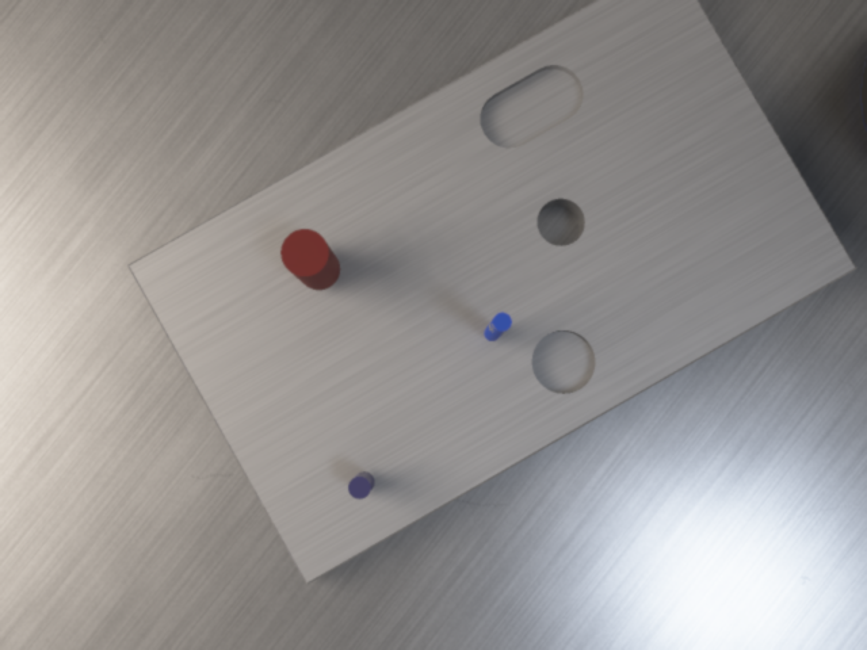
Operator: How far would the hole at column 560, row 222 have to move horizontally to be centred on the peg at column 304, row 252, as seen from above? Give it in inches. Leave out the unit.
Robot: 2.4
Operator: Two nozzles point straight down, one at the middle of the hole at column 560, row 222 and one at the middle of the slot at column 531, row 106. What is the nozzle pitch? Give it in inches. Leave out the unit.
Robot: 1.2
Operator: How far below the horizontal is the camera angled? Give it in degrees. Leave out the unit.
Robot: 87
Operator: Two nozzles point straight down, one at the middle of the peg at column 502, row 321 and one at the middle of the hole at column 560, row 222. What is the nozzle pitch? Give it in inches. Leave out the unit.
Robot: 1.3
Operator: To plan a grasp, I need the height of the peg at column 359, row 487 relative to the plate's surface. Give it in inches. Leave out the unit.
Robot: 0.8
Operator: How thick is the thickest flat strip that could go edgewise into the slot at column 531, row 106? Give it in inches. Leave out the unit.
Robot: 0.6
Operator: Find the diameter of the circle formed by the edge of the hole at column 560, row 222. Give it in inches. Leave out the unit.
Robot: 0.5
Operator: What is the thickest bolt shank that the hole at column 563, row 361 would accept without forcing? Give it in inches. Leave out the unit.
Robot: 0.6
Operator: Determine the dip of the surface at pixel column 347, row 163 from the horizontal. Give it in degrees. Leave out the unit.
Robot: 0
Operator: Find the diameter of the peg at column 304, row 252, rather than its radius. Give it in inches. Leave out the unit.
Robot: 0.4
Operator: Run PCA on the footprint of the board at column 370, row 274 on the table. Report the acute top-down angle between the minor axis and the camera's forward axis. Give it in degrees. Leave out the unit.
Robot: 30
